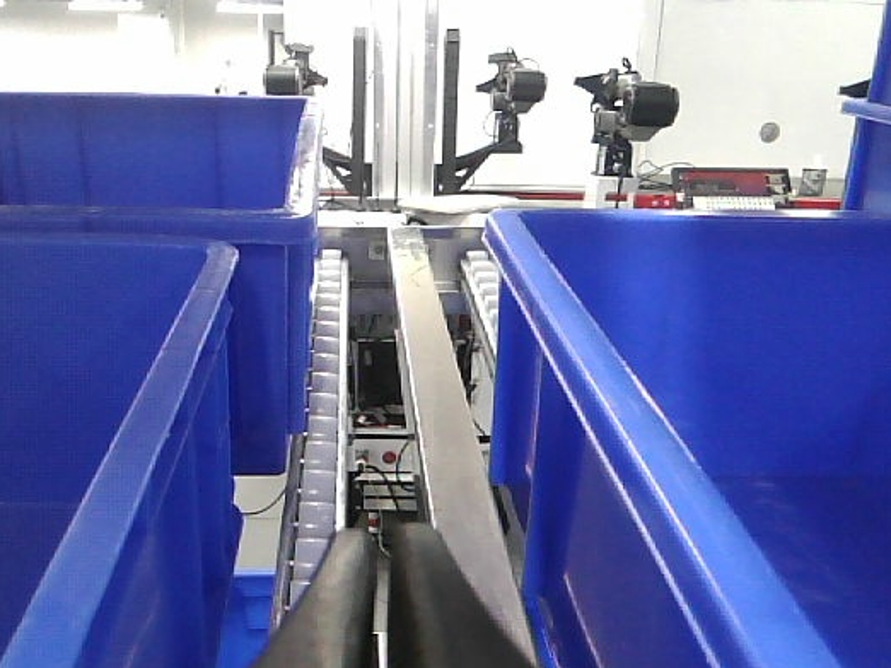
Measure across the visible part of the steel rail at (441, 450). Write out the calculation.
Real size ≈ 3.9 cm
Opposite edges: (421, 456), (478, 442)
Size in pixels = √((478 − 421)² + (456 − 442)²) = 59 px
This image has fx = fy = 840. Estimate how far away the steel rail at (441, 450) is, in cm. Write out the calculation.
Depth = focal length × real size / size in pixels = 840 × 3.9 / 59 = 55.5 cm
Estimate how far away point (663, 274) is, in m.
0.469
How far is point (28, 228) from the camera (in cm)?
42.1
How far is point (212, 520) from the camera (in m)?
0.394
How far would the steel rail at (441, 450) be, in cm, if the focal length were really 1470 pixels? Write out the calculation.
Depth = focal length × real size / size in pixels = 1470 × 3.9 / 59 = 97.2 cm
